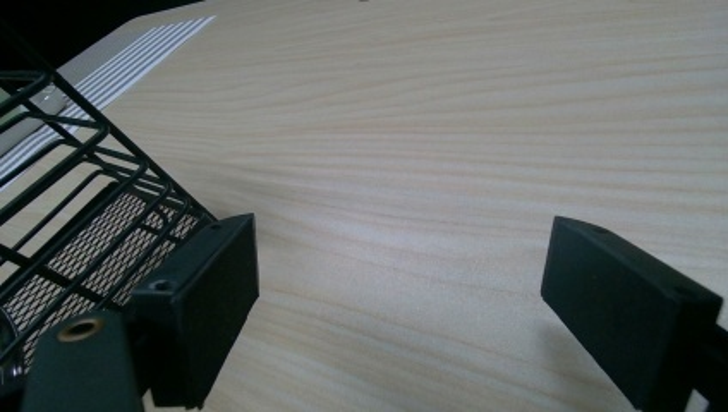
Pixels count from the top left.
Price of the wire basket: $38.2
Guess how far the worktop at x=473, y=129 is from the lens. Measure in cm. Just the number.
17.1
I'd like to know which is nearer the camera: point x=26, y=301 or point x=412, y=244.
point x=412, y=244
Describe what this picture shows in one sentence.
Two dark gripper fingers are held apart over a pale wood-grain surface, with a black wire mesh basket or rack at the left.
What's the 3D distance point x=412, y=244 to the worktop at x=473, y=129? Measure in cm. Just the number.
6.6
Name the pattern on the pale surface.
Wood grain
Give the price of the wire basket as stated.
$38.2
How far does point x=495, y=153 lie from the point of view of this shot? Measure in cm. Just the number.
15.7
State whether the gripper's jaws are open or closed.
Open
